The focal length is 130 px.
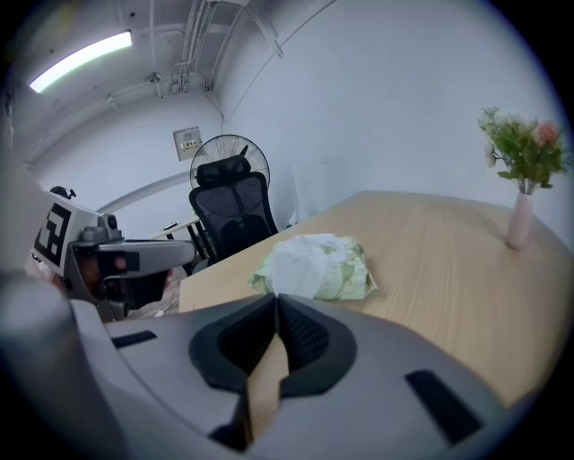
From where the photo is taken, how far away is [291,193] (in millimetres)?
1347

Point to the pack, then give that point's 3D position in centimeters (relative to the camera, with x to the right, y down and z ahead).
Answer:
(345, 273), at (8.1, 5.5, 15.6)

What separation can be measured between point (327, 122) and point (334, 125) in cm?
5.4

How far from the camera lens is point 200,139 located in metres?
1.899

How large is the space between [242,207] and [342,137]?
31.29 inches

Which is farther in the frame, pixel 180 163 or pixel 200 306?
pixel 180 163

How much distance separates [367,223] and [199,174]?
90.1cm

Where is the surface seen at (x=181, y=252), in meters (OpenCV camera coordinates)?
(-0.108, 0.025, 0.127)

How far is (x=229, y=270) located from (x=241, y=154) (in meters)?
1.094

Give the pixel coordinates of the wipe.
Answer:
(300, 260)

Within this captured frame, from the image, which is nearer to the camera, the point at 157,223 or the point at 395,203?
the point at 395,203

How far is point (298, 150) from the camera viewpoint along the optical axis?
41.65 inches

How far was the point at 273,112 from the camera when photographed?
1067mm

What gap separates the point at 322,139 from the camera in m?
0.838

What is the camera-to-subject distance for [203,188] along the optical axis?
77.6 cm

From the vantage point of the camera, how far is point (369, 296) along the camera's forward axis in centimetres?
16.3

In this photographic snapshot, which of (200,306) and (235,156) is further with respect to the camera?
(235,156)

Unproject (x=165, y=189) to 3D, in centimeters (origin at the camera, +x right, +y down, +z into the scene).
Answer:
(-189.9, -67.0, 178.5)

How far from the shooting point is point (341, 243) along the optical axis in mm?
199
